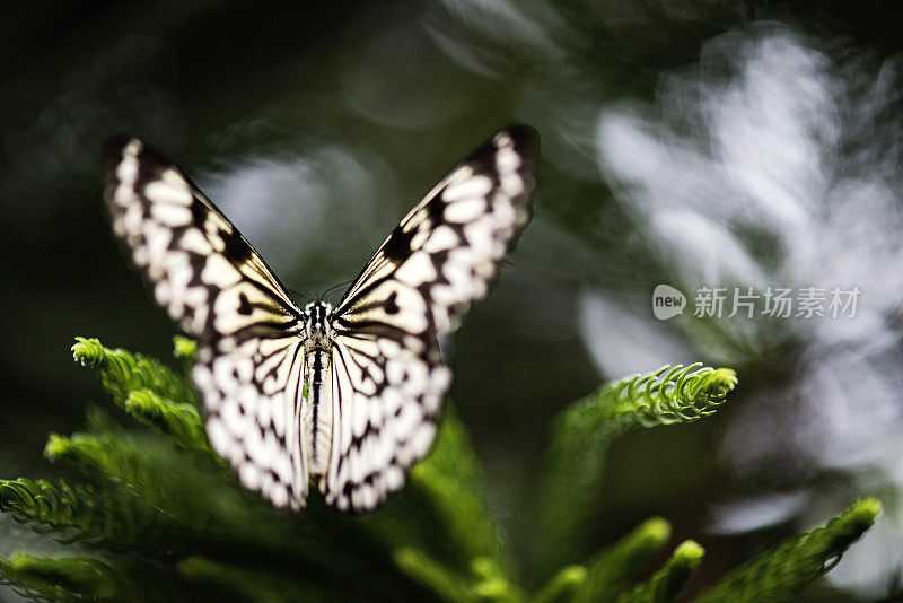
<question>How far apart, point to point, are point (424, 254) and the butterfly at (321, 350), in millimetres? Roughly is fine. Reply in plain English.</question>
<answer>roughly 38 millimeters</answer>
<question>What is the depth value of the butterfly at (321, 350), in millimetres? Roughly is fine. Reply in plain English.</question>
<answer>214 millimeters.</answer>
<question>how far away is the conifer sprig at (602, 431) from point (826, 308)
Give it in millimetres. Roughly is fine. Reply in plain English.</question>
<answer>Estimated: 131 millimeters.</answer>
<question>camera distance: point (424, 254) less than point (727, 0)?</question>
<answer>Yes.</answer>
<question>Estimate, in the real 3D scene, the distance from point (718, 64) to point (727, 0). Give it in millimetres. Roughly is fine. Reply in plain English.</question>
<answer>That's roughly 24 millimeters.</answer>
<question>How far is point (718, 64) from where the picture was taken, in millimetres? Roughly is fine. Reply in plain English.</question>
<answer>The camera is 298 millimeters from point (718, 64).</answer>
